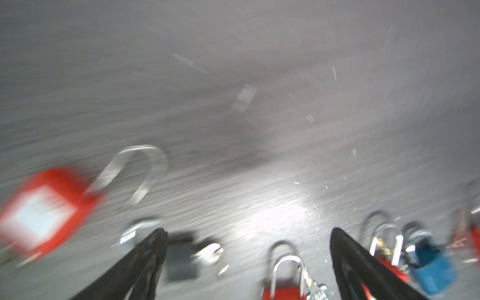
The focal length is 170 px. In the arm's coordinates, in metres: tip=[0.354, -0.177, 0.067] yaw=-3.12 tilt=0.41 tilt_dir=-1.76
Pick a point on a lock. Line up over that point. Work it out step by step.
Lock: pixel (377, 241)
Going straight down, the gripper lands at: (238, 198)
Error right in the image ≈ 0.143 m
Error up in the image ≈ -0.049 m
Image right, in the arm's axes = (cos(yaw), sin(yaw)) = (cos(-3.12), sin(-3.12)) = (-1.000, -0.022)
Image up, in the arm's axes = (-sin(yaw), cos(yaw)) = (0.022, -1.000)
Move = error right * image right + error up * image up = 0.143 * (-1.000, -0.022) + (-0.049) * (0.022, -1.000) = (-0.144, 0.046) m
Goal = tip + move = (0.354, -0.177) + (-0.144, 0.046) = (0.210, -0.131) m
Distance to move = sqrt((-0.144)^2 + 0.046^2) = 0.151 m
Already lined up (within 0.02 m)? 0.151 >= 0.02, so no
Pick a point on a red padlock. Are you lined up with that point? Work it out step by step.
Red padlock: pixel (57, 201)
Going straight down, the gripper lands at: (238, 198)
Error right in the image ≈ -0.131 m
Error up in the image ≈ 0.011 m
Image right, in the arm's axes = (cos(yaw), sin(yaw)) = (cos(-3.12), sin(-3.12)) = (-1.000, -0.022)
Image up, in the arm's axes = (-sin(yaw), cos(yaw)) = (0.022, -1.000)
Move = error right * image right + error up * image up = -0.131 * (-1.000, -0.022) + 0.011 * (0.022, -1.000) = (0.131, -0.008) m
Goal = tip + move = (0.354, -0.177) + (0.131, -0.008) = (0.485, -0.185) m
Distance to move = sqrt(0.131^2 + (-0.008)^2) = 0.131 m
Lined up (within 0.02 m)? 0.131 >= 0.02, so no
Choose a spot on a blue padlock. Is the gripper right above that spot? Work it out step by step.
Blue padlock: pixel (432, 268)
Going straight down, the gripper lands at: (238, 198)
Error right in the image ≈ 0.191 m
Error up in the image ≈ -0.070 m
Image right, in the arm's axes = (cos(yaw), sin(yaw)) = (cos(-3.12), sin(-3.12)) = (-1.000, -0.022)
Image up, in the arm's axes = (-sin(yaw), cos(yaw)) = (0.022, -1.000)
Move = error right * image right + error up * image up = 0.191 * (-1.000, -0.022) + (-0.070) * (0.022, -1.000) = (-0.193, 0.066) m
Goal = tip + move = (0.354, -0.177) + (-0.193, 0.066) = (0.161, -0.111) m
Distance to move = sqrt((-0.193)^2 + 0.066^2) = 0.204 m
Lined up (within 0.02 m)? 0.204 >= 0.02, so no
